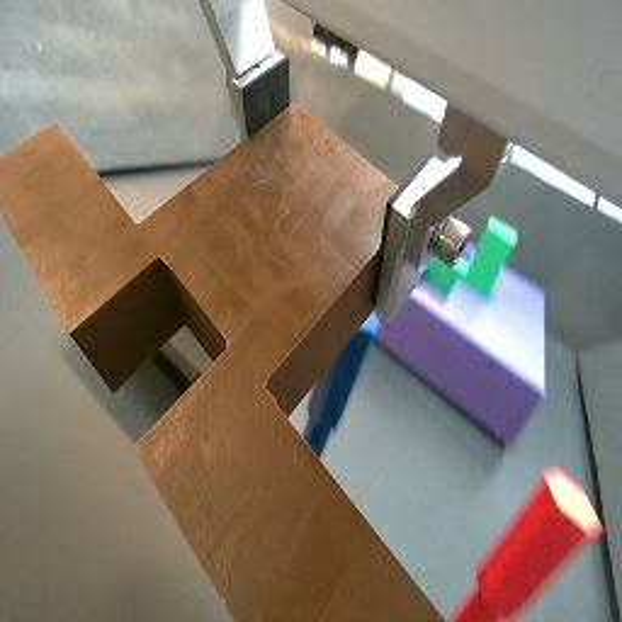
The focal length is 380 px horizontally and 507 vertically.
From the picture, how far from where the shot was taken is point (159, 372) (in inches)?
10.47

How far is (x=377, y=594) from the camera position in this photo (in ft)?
0.27

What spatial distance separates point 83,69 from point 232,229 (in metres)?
0.41

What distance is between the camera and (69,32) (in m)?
0.41

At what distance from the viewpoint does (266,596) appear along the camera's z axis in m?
0.08

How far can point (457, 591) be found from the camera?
0.23 metres

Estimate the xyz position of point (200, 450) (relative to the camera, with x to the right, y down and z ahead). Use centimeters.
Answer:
(-2.7, 2.7, 9.8)

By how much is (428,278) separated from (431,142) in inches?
10.07

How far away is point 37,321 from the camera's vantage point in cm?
26.0

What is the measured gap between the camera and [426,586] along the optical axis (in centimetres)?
22.5

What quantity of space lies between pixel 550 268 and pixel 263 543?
60.5 centimetres

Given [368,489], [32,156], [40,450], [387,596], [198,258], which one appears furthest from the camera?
[368,489]

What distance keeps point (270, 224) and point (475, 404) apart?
287 mm

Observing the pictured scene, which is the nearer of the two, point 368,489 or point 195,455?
point 195,455

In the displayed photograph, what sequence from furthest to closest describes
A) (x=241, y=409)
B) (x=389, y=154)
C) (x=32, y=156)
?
(x=389, y=154) > (x=32, y=156) > (x=241, y=409)

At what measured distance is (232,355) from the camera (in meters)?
0.11

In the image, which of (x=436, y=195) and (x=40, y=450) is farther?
(x=40, y=450)

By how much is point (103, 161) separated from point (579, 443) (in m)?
0.56

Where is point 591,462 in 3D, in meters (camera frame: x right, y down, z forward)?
(0.287, 0.114, 0.375)

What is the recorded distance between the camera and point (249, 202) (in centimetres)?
13.5

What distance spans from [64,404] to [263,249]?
6.85 inches

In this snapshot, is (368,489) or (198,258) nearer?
(198,258)

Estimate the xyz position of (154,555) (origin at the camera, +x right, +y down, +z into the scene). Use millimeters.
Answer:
(-75, 92, 187)
